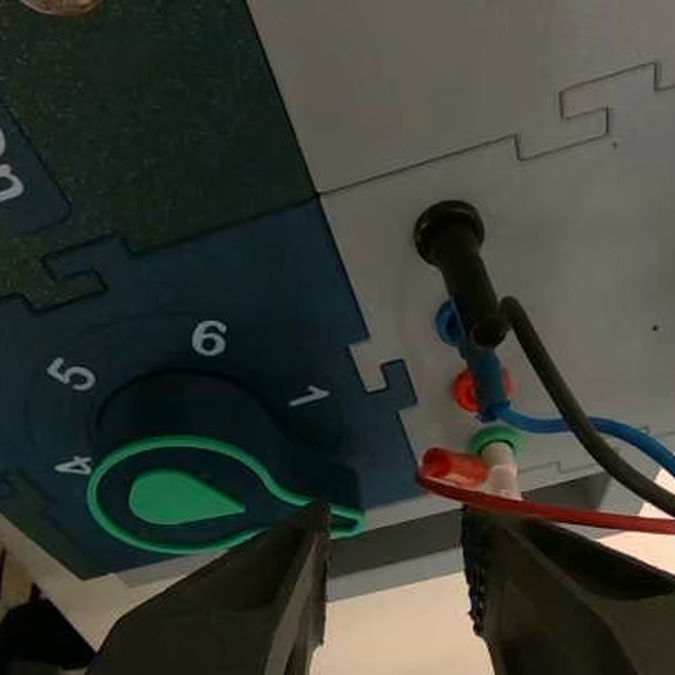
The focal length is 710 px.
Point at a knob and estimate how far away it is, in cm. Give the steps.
Location: (189, 493)
Edges: (92, 475), (308, 446)
Size in the image = sqrt((308 - 92)^2 + (475 - 446)^2) = 218 px
True size: about 5.2 cm
Distance from the camera = focal length * true size / size in the image = 710 * 5.2 / 218 = 16.9 cm
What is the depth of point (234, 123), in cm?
12.2
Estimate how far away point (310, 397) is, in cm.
17.3
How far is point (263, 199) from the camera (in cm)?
13.3
